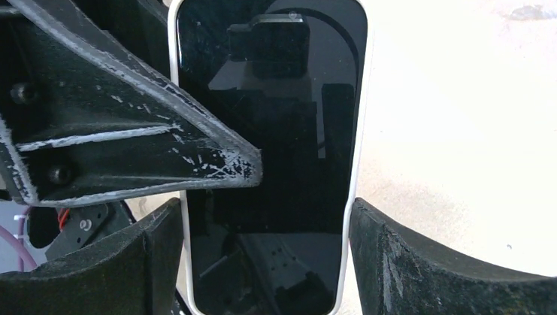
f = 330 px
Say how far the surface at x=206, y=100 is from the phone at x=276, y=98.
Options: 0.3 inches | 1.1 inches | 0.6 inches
1.1 inches
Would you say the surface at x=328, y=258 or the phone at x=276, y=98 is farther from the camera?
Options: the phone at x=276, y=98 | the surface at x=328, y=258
the surface at x=328, y=258
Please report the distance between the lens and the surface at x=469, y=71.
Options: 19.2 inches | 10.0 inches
10.0 inches
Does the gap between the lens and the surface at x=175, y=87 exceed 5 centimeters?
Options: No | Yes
Yes
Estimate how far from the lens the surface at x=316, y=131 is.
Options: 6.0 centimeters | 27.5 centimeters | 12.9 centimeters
12.9 centimeters
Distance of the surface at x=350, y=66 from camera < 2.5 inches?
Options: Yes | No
No
